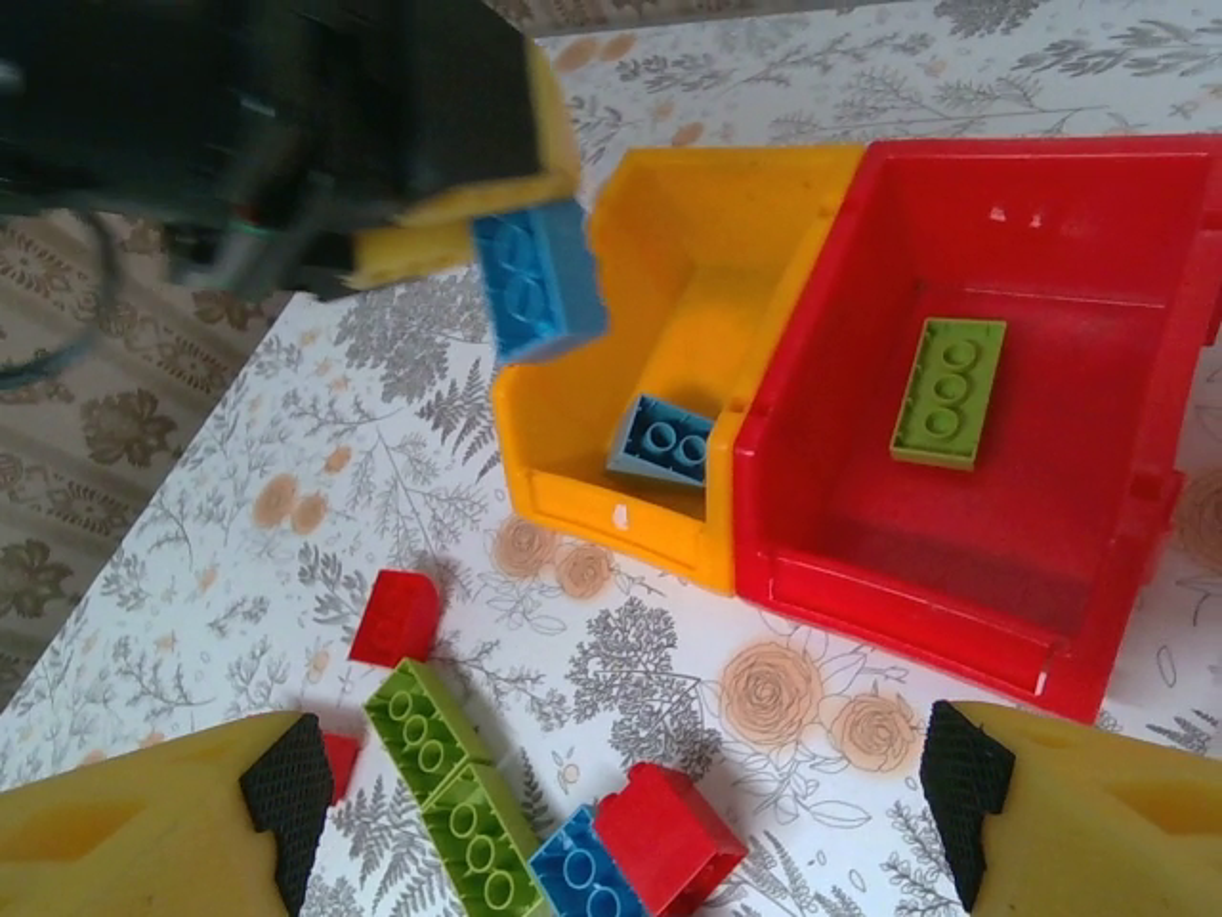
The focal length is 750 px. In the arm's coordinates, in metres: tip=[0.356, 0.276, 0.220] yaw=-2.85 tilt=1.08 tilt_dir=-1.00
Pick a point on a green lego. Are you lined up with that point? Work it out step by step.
Green lego: at (940, 425)
Where the gripper would land if lowered straight down: (901, 860)
Gap right in the image ≈ 0.049 m
Gap up in the image ≈ 0.149 m
Image right, in the arm's axes = (cos(yaw), sin(yaw)) = (cos(-2.85), sin(-2.85)) = (-0.958, -0.287)
Image up, in the arm's axes = (-sin(yaw), cos(yaw)) = (0.287, -0.958)
Move = gap right × image right + gap up × image up = 0.049 × (-0.958, -0.287) + 0.149 × (0.287, -0.958) = (-0.004, -0.157) m
Target = tip + move = (0.356, 0.276) + (-0.004, -0.157) = (0.352, 0.119) m
Distance to move = √((-0.004)² + (-0.157)²) = 0.157 m
Lined up (within 0.02 m)? 0.157 ≥ 0.02, so no
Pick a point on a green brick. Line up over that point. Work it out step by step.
Green brick: at (426, 734)
Where the gripper would land if lowered straight down: (901, 860)
Gap right in the image ≈ -0.188 m
Gap up in the image ≈ 0.058 m
Image right, in the arm's axes = (cos(yaw), sin(yaw)) = (cos(-2.85), sin(-2.85)) = (-0.958, -0.287)
Image up, in the arm's axes = (-sin(yaw), cos(yaw)) = (0.287, -0.958)
Move = gap right × image right + gap up × image up = -0.188 × (-0.958, -0.287) + 0.058 × (0.287, -0.958) = (0.197, -0.002) m
Target = tip + move = (0.356, 0.276) + (0.197, -0.002) = (0.553, 0.274) m
Distance to move = √(0.197² + (-0.002)²) = 0.197 m
Lined up before the move (within 0.02 m)? 0.197 ≥ 0.02, so no
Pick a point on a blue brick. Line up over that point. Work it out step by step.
Blue brick: at (545, 304)
Where the gripper would land if lowered straight down: (901, 860)
Gap right in the image ≈ -0.046 m
Gap up in the image ≈ 0.135 m
Image right, in the arm's axes = (cos(yaw), sin(yaw)) = (cos(-2.85), sin(-2.85)) = (-0.958, -0.287)
Image up, in the arm's axes = (-sin(yaw), cos(yaw)) = (0.287, -0.958)
Move = gap right × image right + gap up × image up = -0.046 × (-0.958, -0.287) + 0.135 × (0.287, -0.958) = (0.083, -0.116) m
Target = tip + move = (0.356, 0.276) + (0.083, -0.116) = (0.439, 0.160) m
Distance to move = √(0.083² + (-0.116)²) = 0.143 m
Lined up before the move (within 0.02 m)? 0.143 ≥ 0.02, so no
